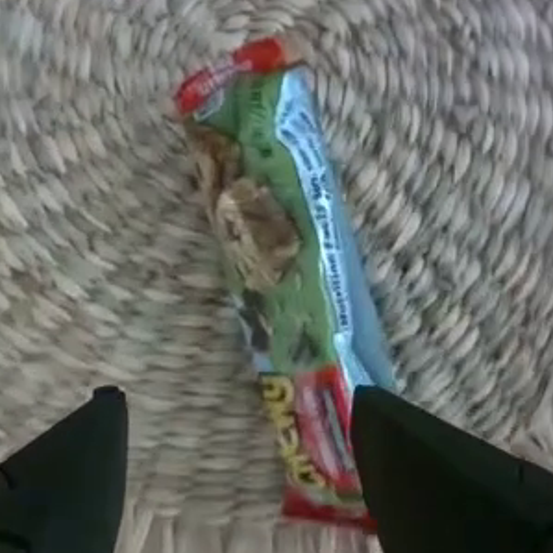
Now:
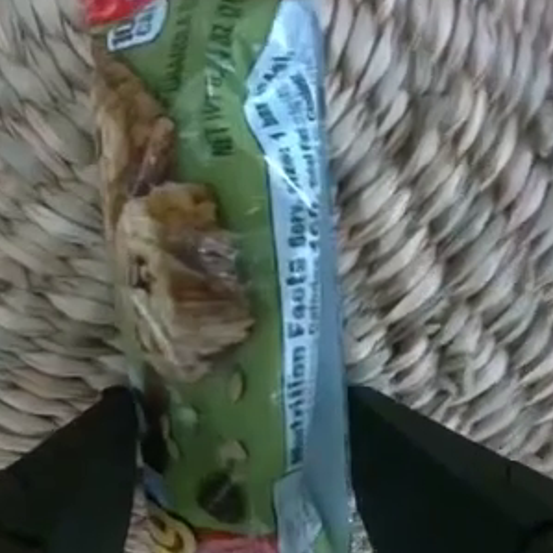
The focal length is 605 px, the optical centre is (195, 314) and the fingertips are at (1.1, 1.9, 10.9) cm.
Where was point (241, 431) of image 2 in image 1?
[307, 307]
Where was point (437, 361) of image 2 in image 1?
[433, 272]
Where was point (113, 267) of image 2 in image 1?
[217, 242]
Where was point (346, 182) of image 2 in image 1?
[346, 173]
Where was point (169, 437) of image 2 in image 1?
[266, 325]
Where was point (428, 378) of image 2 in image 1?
[430, 284]
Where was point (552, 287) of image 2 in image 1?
[494, 211]
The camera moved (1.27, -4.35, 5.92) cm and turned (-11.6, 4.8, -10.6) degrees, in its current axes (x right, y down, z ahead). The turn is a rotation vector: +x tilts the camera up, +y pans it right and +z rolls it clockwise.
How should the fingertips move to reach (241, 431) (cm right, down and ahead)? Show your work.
Match in image 1: (307, 307)
Lens distortion: small
Corrected for the turn = (307, 307) rotated by (11.6, -4.8, 10.6) degrees = (268, 200)
Parallax in y = 200 − 431 = -231 px
Pixels from centre = 200 − 314 = -114 px
Depth = (focal length × move down − pixels from centre × move ahead) ÷ parallax = (605 × (-4.35) − (-114) × 5.92) ÷ (-231) = (-2631.75 − (-674.88)) ÷ (-231) = -1956.87 ÷ (-231) = 8.5 cm
Right of the camera = (x − centre x) × depth ÷ focal length = (241 − 195) × 8.5 ÷ 605 = 0.6 cm
Down from the camera = (y − centre y) × depth ÷ focal length = (431 − 314) × 8.5 ÷ 605 = 1.6 cm
From the fingertips = (right, down, depth) − fingertips = (0.6, 1.6, 8.5) − (1.1, 1.9, 10.9) = (-0.5, -0.3, -2.4) cm
Would the fingertips close on that exact spot? maybe
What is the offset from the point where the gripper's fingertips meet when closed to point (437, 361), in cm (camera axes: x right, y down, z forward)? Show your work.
Match in image 1: (433, 272)
Lens distortion: small
Corrected for the turn = (433, 272) rotated by (11.6, -4.8, 10.6) degrees = (397, 190)
Parallax in y = 190 − 361 = -171 px
Pixels from centre = 190 − 314 = -124 px
Depth = (focal length × move down − pixels from centre × move ahead) ÷ parallax = (605 × (-4.35) − (-124) × 5.92) ÷ (-171) = (-2631.75 − (-734.08)) ÷ (-171) = -1897.67 ÷ (-171) = 11.1 cm
Right of the camera = (x − centre x) × depth ÷ focal length = (437 − 195) × 11.1 ÷ 605 = 4.4 cm
Down from the camera = (y − centre y) × depth ÷ focal length = (361 − 314) × 11.1 ÷ 605 = 0.9 cm
From the fingertips = (right, down, depth) − fingertips = (4.4, 0.9, 11.1) − (1.1, 1.9, 10.9) = (3.3, -1.0, 0.2) cm
Would the fingertips close on that exact spot? maybe
